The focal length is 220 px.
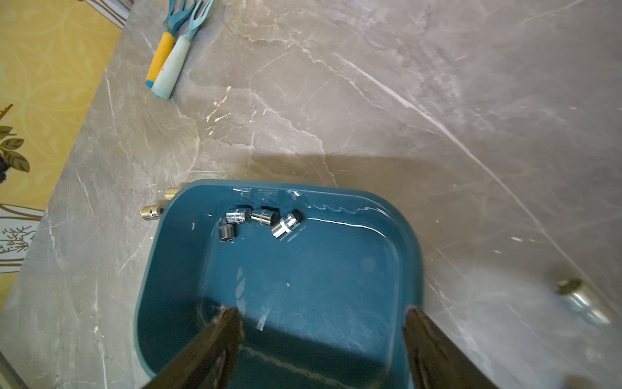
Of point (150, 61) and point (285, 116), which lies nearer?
point (285, 116)

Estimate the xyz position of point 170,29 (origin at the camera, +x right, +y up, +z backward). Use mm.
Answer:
(-256, 277, -391)

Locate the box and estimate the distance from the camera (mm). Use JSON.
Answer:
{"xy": [317, 279], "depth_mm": 219}

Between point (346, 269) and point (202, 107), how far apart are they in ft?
1.027

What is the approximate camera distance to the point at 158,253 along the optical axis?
0.218 meters

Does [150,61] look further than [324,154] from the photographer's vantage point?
Yes

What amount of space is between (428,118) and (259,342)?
273 mm

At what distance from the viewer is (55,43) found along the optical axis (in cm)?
41.6

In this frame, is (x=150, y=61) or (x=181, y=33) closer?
(x=181, y=33)

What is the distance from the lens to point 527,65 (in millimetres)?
200

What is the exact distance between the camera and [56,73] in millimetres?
424

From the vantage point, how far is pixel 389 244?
20.4 cm

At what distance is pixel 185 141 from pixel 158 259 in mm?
189

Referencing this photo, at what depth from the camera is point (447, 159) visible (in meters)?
0.205

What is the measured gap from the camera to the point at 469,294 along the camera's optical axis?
0.577ft

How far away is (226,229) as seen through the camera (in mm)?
254

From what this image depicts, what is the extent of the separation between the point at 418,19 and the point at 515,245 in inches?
9.38

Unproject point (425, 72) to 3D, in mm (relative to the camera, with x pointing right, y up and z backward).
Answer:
(118, 121, -231)
